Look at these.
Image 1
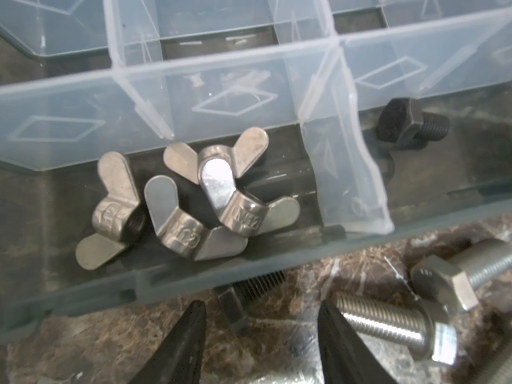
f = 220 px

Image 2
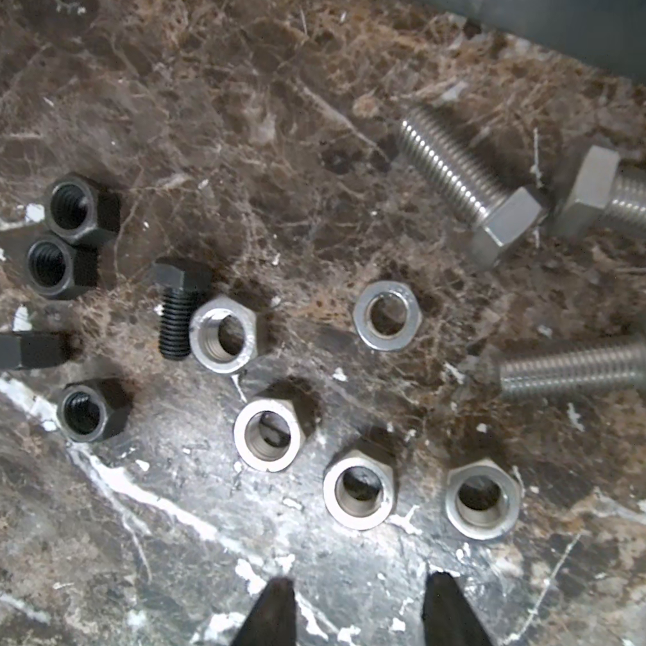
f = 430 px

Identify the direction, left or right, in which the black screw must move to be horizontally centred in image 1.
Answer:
left
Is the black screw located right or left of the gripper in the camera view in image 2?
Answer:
left
